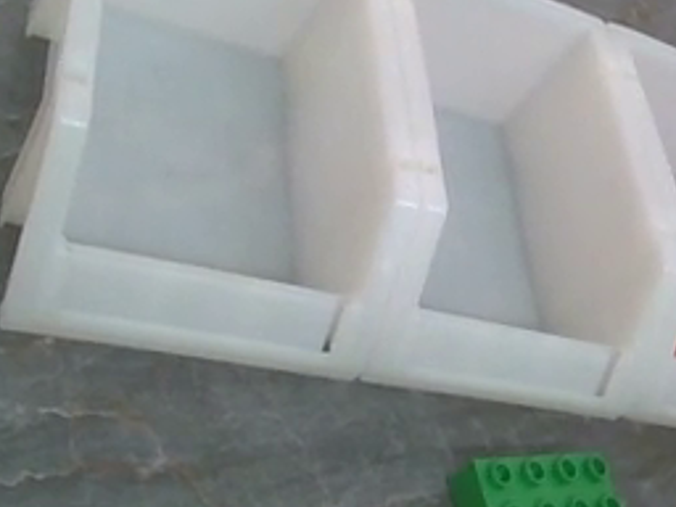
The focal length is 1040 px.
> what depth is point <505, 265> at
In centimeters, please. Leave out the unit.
47
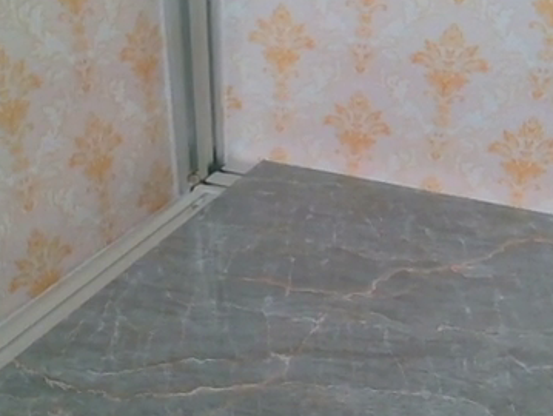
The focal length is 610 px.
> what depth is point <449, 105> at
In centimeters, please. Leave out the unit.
48
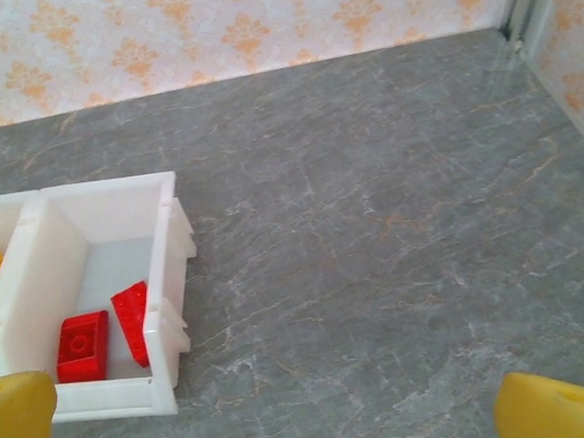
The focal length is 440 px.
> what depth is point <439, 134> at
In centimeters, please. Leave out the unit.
46
